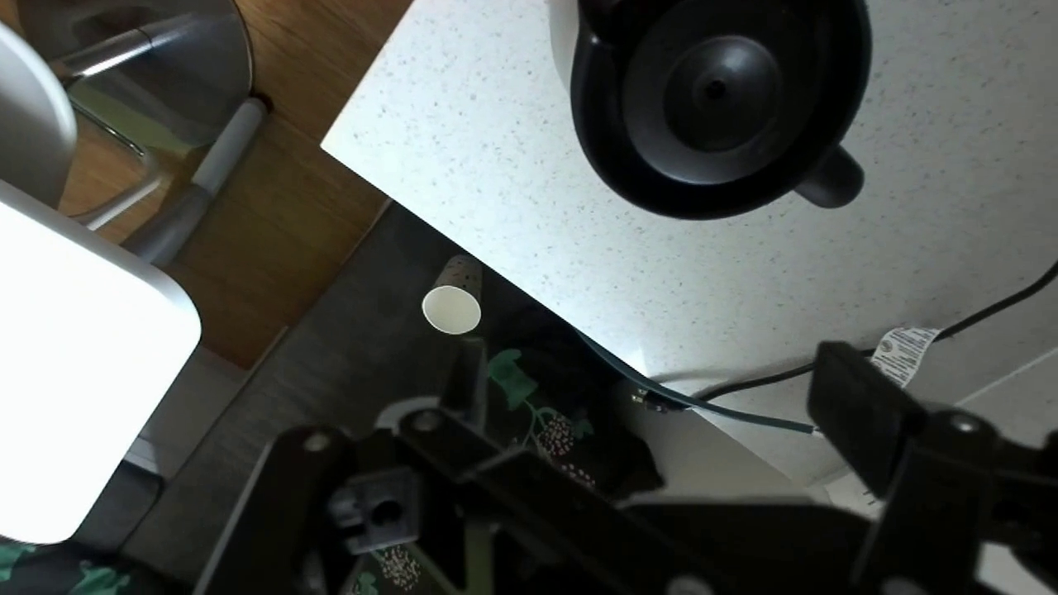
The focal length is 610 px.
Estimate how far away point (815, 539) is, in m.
0.09
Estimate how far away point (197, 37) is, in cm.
128.6
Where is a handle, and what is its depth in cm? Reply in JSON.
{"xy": [831, 187], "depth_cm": 31.6}
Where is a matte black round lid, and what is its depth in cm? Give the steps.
Location: (722, 77)
Edge pixels: (622, 92), (817, 92)
Apparent size = 817 - 622 = 195 px
Real size ~ 8.8 cm
Distance from the camera = focal length * real size / apparent size = 610 * 8.8 / 195 = 27.5 cm
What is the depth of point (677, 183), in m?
0.31
